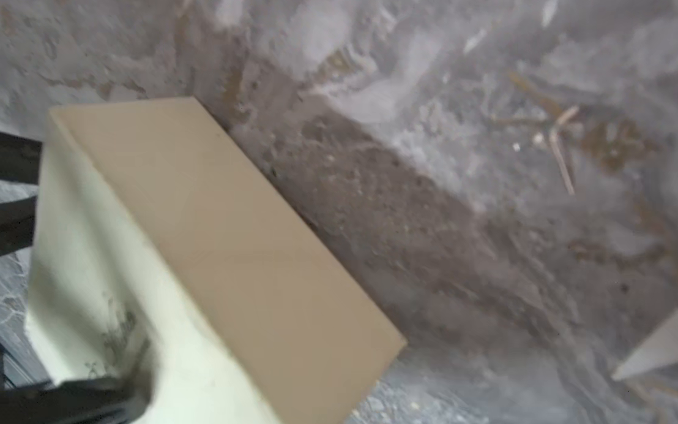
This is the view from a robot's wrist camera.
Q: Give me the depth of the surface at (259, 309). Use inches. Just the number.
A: 3.1
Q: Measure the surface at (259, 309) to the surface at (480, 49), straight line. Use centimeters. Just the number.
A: 6.1
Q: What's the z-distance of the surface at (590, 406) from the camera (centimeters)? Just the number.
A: 9.0
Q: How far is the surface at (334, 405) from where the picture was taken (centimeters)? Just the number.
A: 7.4
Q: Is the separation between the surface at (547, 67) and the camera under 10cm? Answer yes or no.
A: Yes.
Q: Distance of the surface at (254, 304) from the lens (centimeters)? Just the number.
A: 7.8
